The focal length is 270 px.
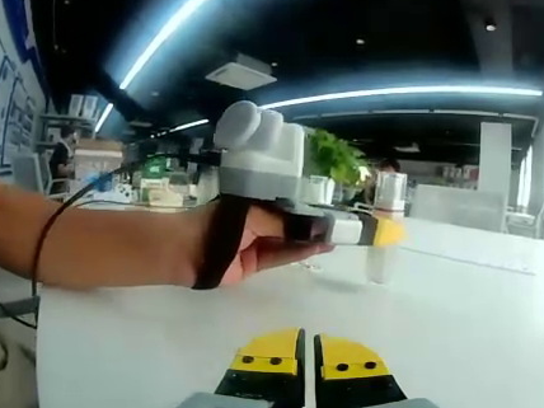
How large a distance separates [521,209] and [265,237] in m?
5.88

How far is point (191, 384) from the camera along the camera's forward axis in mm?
124

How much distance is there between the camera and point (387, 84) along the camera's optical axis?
3.56 m

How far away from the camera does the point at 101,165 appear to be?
98.7 centimetres

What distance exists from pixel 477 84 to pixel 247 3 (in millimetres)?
3215

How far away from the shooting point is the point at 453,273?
1.105 feet

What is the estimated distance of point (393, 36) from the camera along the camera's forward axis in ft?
7.93

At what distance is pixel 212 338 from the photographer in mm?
177

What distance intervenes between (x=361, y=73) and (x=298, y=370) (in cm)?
406.9

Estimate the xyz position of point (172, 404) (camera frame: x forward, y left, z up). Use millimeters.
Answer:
(105, 57, -102)

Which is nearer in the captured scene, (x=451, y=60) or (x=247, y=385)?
(x=247, y=385)

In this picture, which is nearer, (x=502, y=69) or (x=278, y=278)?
(x=278, y=278)

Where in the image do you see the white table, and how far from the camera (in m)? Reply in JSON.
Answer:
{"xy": [512, 334], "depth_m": 0.147}

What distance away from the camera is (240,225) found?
0.663 feet

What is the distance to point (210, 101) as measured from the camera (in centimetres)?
516.7

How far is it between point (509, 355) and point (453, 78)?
3.98 metres

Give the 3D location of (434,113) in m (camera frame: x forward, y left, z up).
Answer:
(4.085, -2.898, 1.686)

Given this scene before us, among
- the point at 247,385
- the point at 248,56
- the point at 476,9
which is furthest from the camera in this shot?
the point at 248,56
